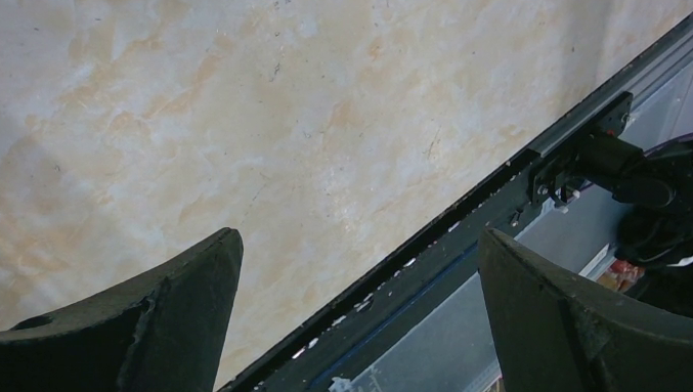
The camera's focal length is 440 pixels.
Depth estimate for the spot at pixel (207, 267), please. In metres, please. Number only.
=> 0.117
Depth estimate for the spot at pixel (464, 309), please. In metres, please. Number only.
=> 0.604
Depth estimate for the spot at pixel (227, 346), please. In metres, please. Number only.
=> 0.358
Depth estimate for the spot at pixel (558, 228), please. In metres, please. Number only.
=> 0.669
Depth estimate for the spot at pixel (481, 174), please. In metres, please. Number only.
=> 0.458
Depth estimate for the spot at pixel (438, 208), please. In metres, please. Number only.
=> 0.442
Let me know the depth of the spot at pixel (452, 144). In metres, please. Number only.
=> 0.399
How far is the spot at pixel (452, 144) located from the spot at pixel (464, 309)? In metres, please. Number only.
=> 0.295
